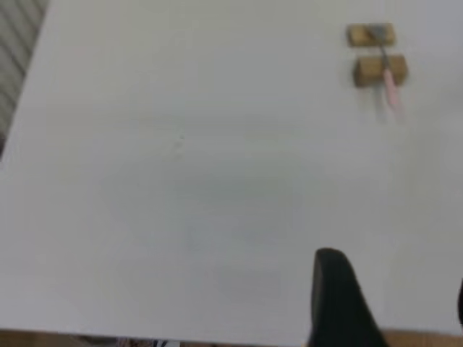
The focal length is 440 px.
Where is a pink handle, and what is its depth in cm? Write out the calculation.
Location: (391, 88)
Edges: (388, 68), (395, 110)
Size in pixels = √((395 - 388)² + (110 - 68)²) = 43 px
Physical size ≈ 5.3 cm
Depth = focal length × physical size / size in pixels = 440 × 5.3 / 43 = 54.2 cm
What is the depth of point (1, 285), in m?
0.48
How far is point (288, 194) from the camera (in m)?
0.52
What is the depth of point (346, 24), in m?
0.64
